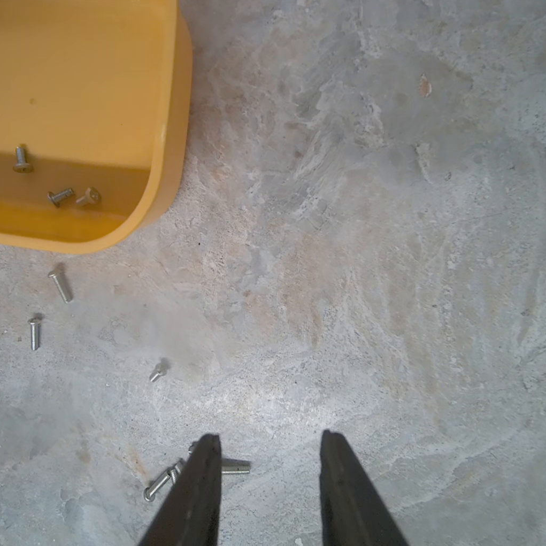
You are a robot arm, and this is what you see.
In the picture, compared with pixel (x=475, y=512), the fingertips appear higher.
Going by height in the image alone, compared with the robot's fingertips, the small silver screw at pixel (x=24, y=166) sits higher.
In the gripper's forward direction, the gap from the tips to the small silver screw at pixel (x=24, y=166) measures 18.7 cm.
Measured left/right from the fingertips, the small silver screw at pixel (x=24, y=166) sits 17.6 cm left.
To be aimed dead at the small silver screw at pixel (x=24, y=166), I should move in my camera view up.
